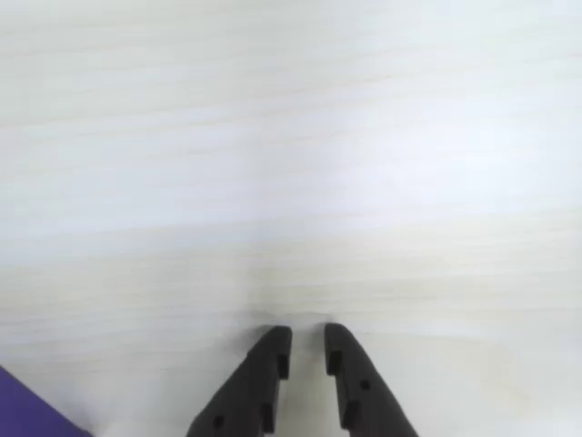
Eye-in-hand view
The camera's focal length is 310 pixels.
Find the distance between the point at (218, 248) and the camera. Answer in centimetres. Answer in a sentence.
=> Relative to the camera, the point at (218, 248) sits at a depth of 12 cm.
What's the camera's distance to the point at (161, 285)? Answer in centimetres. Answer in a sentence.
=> The point at (161, 285) sits 12 cm from the camera.
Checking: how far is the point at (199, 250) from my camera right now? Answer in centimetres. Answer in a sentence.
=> The image puts the point at (199, 250) at a depth of 12 cm.
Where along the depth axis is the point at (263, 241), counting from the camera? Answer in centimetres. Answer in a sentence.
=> The range from the camera to the point at (263, 241) is 12 cm.
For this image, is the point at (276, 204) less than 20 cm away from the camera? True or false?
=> true
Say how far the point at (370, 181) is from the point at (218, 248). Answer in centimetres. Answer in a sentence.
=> The point at (370, 181) and the point at (218, 248) are 6 cm apart.
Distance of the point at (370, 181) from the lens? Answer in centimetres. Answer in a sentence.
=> The distance from the camera to the point at (370, 181) is 12 cm.
